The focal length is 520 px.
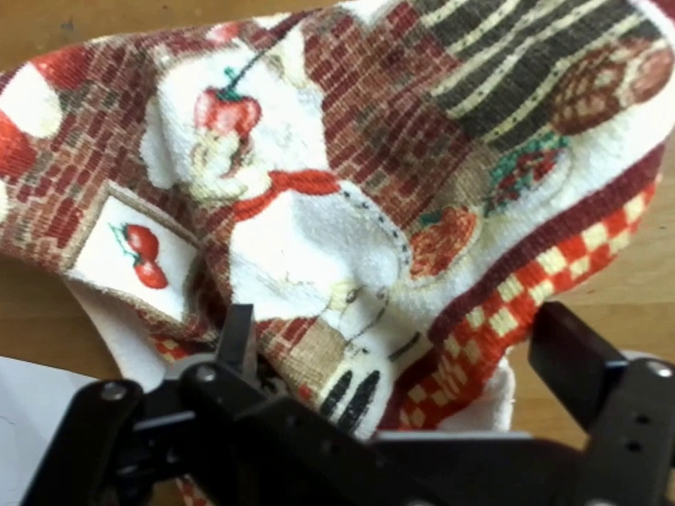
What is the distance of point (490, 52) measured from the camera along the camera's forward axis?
17.7 cm

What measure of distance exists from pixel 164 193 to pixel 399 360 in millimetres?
121

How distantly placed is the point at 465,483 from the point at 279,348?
118 mm

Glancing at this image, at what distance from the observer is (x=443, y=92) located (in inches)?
7.21

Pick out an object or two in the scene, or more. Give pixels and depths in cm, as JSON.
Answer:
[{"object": "crumpled kitchen towel", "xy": [282, 238], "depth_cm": 20.1}]

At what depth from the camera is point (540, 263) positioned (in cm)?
16.3

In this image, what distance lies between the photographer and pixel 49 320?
28.0cm

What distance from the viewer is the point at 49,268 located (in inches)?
7.86

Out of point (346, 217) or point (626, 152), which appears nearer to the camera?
point (626, 152)

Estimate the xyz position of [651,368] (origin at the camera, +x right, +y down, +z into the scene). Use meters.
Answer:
(0.070, 0.026, 0.120)

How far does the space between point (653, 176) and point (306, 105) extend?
11.6 centimetres

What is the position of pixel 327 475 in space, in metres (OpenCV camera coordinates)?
(-0.002, 0.034, 0.078)

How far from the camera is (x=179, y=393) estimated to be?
0.110m

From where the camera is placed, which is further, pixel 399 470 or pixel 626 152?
pixel 626 152

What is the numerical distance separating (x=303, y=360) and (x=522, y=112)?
11.6 centimetres

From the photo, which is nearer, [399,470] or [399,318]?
[399,470]

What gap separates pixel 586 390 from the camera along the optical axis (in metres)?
0.136

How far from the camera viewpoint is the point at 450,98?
7.16 inches
